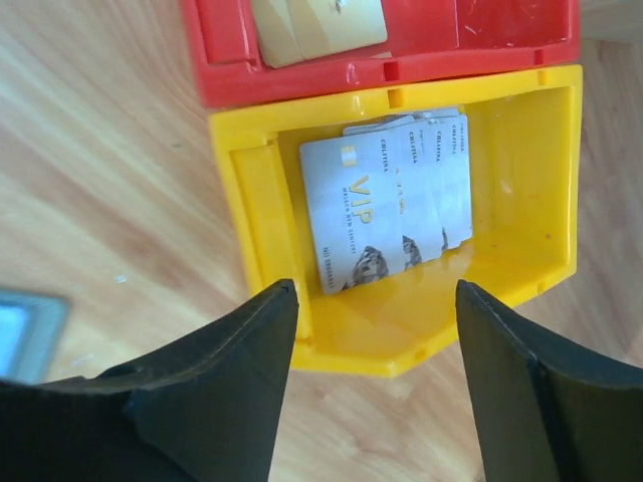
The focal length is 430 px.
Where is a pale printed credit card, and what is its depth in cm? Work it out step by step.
Location: (347, 163)
Endpoints: (345, 136), (368, 281)
Size in pixels = √((368 - 345)² + (281 - 136)²) = 147 px
Physical size ≈ 8.5 cm
Depth = focal length · physical size / size in pixels = 430 · 8.5 / 147 = 24.9 cm
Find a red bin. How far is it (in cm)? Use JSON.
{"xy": [453, 37], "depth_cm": 26.7}
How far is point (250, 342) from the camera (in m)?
0.095
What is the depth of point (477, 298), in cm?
12.1
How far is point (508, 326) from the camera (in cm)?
9.7
